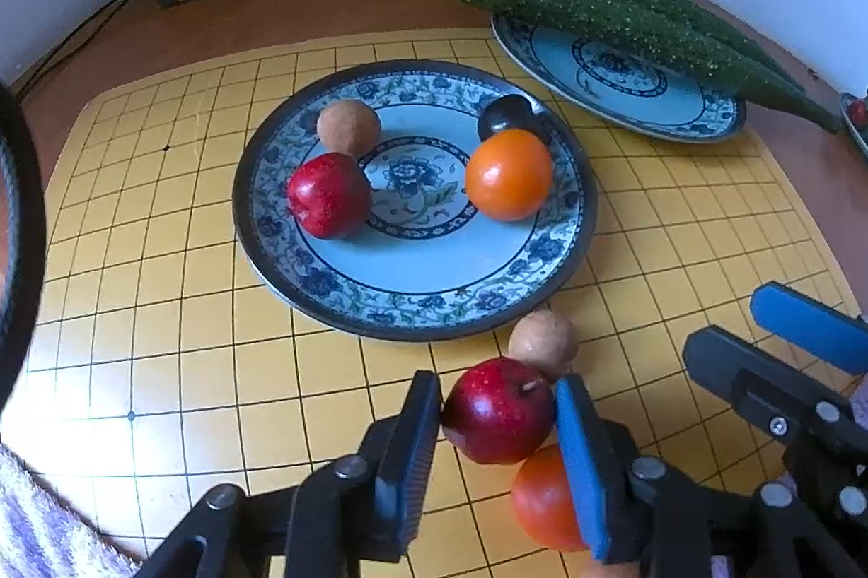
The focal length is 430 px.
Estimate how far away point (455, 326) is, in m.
0.136
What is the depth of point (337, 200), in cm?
13.6
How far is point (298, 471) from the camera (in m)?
0.118
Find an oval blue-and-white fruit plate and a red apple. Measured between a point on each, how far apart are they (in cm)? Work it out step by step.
Oval blue-and-white fruit plate: pixel (427, 270), depth ≈ 15.7 cm
Red apple: pixel (498, 414), depth ≈ 11.0 cm
Gap in the image plane ≈ 4.6 cm
Depth gap = 15.7 − 11.0 = 4.7 cm
Total distance = √(gap in the image plane² + depth gap²) = √(4.6² + 4.7²) = 6.6 cm
